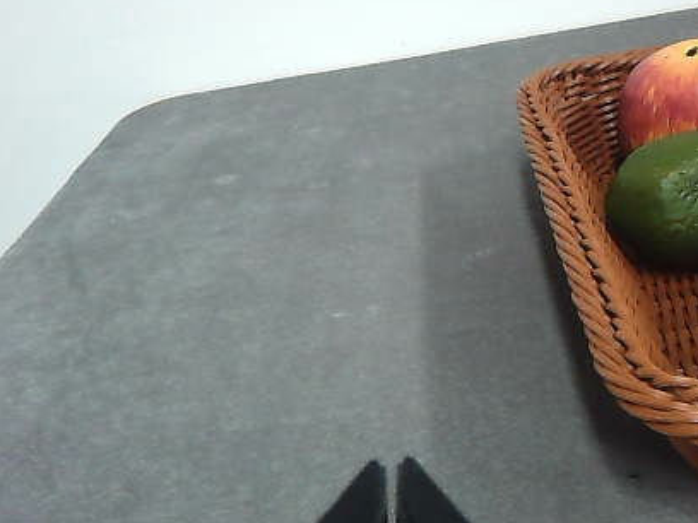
Question: Which is nearest the camera out of point (x=496, y=443) and the bench near (x=224, y=330)?
Answer: Point (x=496, y=443)

Question: How far do you reckon point (x=496, y=443) is from point (x=522, y=211)? Don't use digits.
Answer: Eighteen centimetres

Question: What depth does the camera see point (x=522, y=211) at? Don't use digits.
Answer: Forty-three centimetres

Question: Give me the range from the camera to the wicker basket near (x=638, y=347). Don't use digits.
Answer: Twenty-one centimetres

Question: How much farther off is point (x=510, y=173) than point (x=680, y=152)? Don't use digits.
Answer: Sixteen centimetres

Question: What's the camera's distance to point (x=48, y=270)? Don't use digits.
Answer: Forty-eight centimetres

